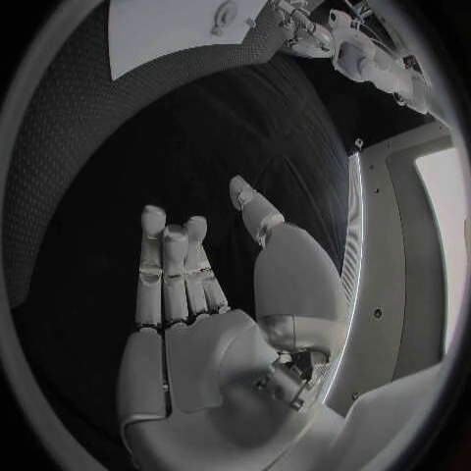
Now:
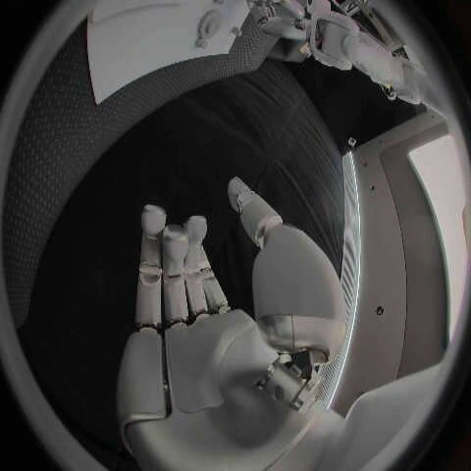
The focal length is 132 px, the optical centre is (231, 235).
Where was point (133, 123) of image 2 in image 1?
[145, 104]
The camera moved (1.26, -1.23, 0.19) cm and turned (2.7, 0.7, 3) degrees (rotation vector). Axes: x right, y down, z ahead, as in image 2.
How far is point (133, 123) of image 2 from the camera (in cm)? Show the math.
Same point in image 1: (145, 104)
Lens distortion: too large to triangulate
Depth by eye ≈ 20.0 cm
